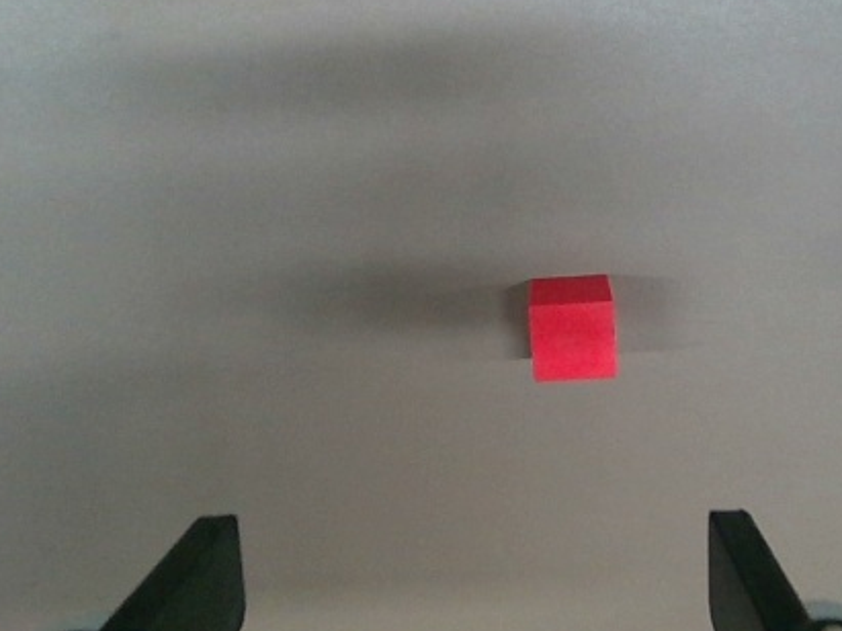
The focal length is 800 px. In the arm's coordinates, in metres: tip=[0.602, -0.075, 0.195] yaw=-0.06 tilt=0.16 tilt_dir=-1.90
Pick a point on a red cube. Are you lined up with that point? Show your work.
Red cube: pixel (572, 308)
Spot straight below the gripper: (519, 252)
Gap right in the picture ≈ 0.024 m
Gap up in the picture ≈ -0.015 m
Picture right, in the arm's axes = (cos(yaw), sin(yaw)) = (cos(-0.06), sin(-0.06)) = (0.998, -0.060)
Picture up, in the arm's axes = (-sin(yaw), cos(yaw)) = (0.060, 0.998)
Move = gap right × picture right + gap up × picture up = 0.024 × (0.998, -0.060) + (-0.015) × (0.060, 0.998) = (0.023, -0.016) m
Target = tip + move = (0.602, -0.075) + (0.023, -0.016) = (0.625, -0.091) m
Length of the move = √(0.023² + (-0.016)²) = 0.028 m
Lined up (within 0.02 m)? 0.028 ≥ 0.02, so no
